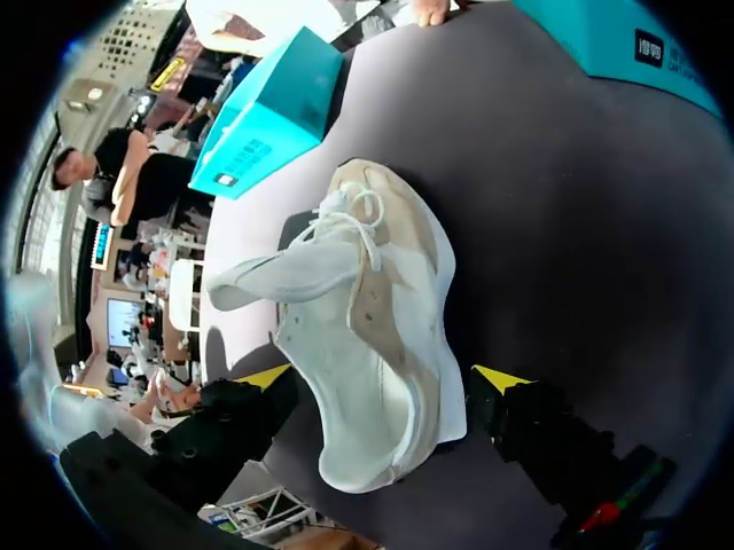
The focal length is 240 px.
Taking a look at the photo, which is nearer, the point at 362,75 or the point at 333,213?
the point at 333,213

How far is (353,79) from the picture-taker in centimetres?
33.1

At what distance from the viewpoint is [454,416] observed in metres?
0.167

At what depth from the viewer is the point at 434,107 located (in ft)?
0.770

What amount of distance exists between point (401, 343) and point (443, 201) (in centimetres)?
15.1

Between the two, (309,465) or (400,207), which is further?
(309,465)

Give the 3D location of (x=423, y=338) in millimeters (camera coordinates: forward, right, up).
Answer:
(146, 25, -35)

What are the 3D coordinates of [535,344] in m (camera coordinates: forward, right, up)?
(0.162, 0.122, -0.050)

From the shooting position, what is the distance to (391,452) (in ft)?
0.392

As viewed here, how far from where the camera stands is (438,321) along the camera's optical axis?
169mm

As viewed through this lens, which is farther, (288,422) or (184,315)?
(184,315)

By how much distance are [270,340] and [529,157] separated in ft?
1.393

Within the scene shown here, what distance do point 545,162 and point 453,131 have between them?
105 millimetres

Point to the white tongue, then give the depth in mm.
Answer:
(276,279), 95 mm

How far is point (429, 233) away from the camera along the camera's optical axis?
0.187m

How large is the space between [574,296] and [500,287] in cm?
6.6

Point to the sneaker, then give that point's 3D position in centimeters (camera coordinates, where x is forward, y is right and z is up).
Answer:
[373,332], at (12.0, -0.5, -2.6)

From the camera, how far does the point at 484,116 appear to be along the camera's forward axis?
199mm

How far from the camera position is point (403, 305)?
0.471 feet
